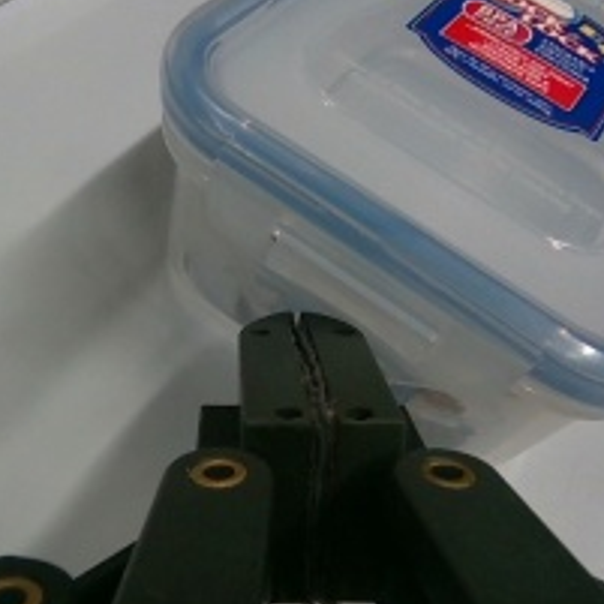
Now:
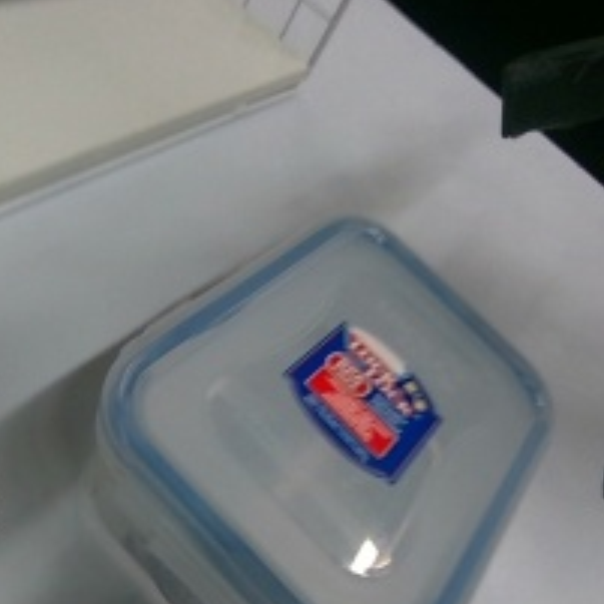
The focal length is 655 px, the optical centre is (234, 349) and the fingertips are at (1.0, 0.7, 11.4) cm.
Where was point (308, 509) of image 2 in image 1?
[482, 176]
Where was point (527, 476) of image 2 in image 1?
out of view
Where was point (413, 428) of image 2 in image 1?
out of view
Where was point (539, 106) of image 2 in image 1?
out of view
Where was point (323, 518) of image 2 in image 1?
[506, 184]
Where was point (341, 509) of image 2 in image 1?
[530, 172]
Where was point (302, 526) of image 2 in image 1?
[479, 196]
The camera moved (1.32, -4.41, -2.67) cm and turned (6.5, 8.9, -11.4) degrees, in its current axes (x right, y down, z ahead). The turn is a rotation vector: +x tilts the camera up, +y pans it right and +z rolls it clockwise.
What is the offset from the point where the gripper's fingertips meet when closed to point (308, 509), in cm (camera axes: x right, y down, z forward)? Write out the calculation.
In image 1: (482, 176)
Lens distortion: small
Corrected for the turn = (482, 176) rotated by (-6.5, -8.9, 11.4) degrees = (388, 298)
Disparity in y = 298 - 509 = -211 px
Pixels from centre = 298 - 349 = -51 px
Depth = (focal length * move down - pixels from centre * move ahead) / disparity = (655 * (-4.41) - (-51) * (-2.67)) / (-211) = (-2888.55 - 136.17) / (-211) = -3024.72 / (-211) = 14.3 cm
Right of the camera = (x - centre x) * depth / focal length = (308 - 234) * 14.3 / 655 = 1.6 cm
Down from the camera = (y - centre y) * depth / focal length = (509 - 349) * 14.3 / 655 = 3.5 cm
Offset = (right, down, depth) - fingertips = (1.6, 3.5, 14.3) - (1.0, 0.7, 11.4) = (0.6, 2.8, 2.9) cm
Is that point where the fingertips would close? no
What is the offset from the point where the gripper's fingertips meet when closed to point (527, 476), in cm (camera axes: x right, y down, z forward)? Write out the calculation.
In image 1: out of view, so can't triangulate
Depth by eye ≈ 17.5 cm
Right of the camera = (x - centre x) * depth / focal length = (527 - 234) * 17.5 / 655 = 7.8 cm
Down from the camera = (y - centre y) * depth / focal length = (476 - 349) * 17.5 / 655 = 3.4 cm
Offset = (right, down, depth) - fingertips = (7.8, 3.4, 17.5) - (1.0, 0.7, 11.4) = (6.8, 2.7, 6.1) cm
Is that point where the fingertips would close? no
